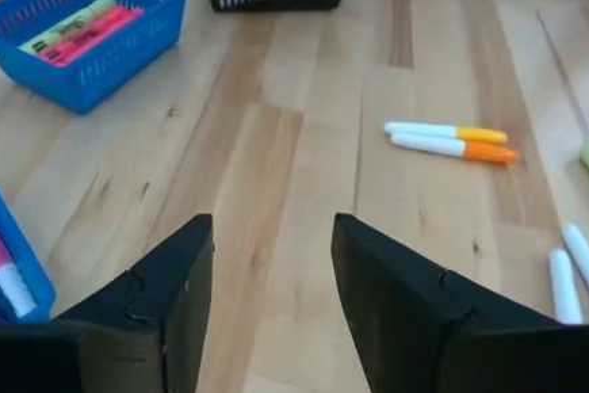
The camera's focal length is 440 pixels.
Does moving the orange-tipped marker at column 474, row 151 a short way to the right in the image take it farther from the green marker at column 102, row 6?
Yes.
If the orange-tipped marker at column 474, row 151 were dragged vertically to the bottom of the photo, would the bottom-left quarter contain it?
No.
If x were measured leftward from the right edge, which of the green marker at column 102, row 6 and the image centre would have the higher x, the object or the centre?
The object.
